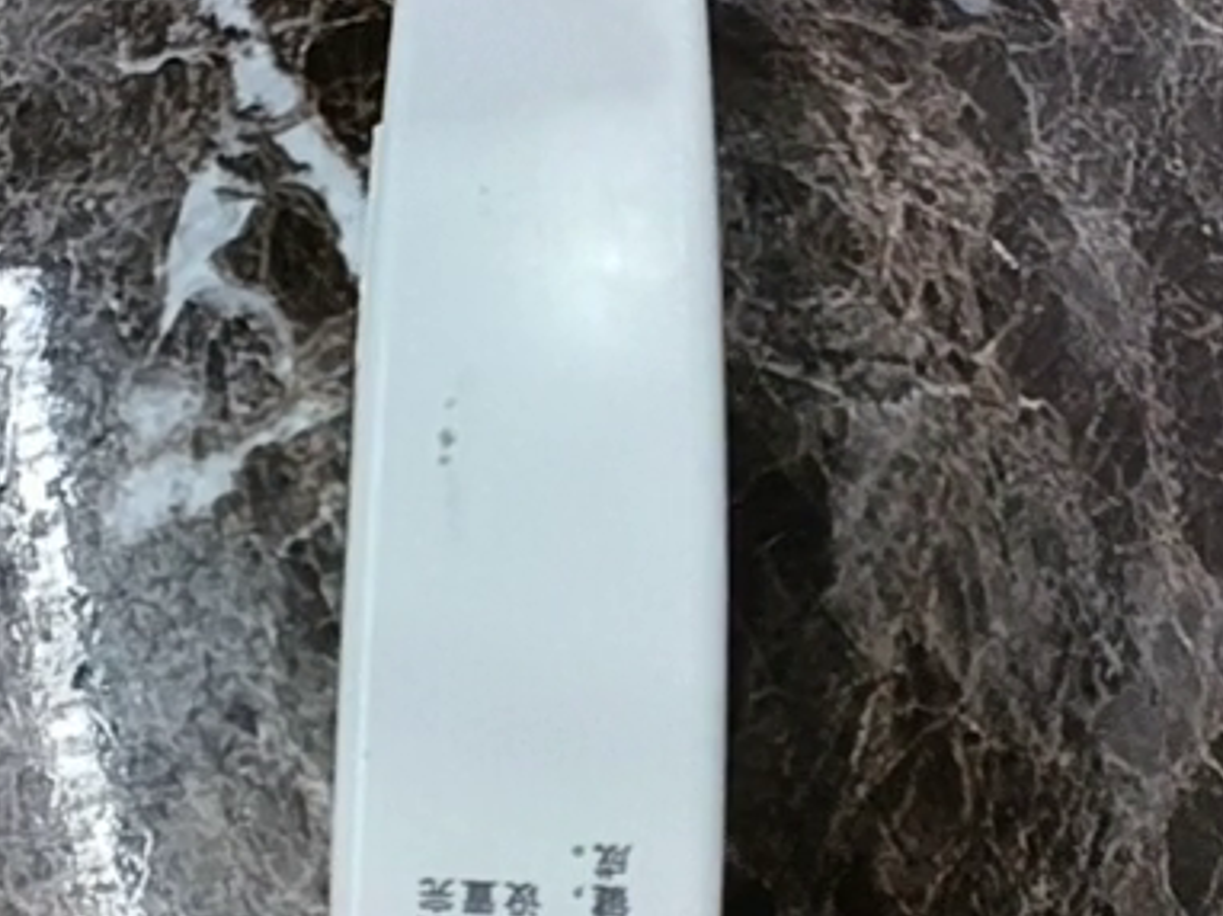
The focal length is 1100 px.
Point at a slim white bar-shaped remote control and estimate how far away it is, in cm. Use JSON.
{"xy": [526, 879], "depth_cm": 7.3}
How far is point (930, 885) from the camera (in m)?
0.098
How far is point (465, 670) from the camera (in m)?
0.078
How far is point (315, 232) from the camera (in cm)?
11.8
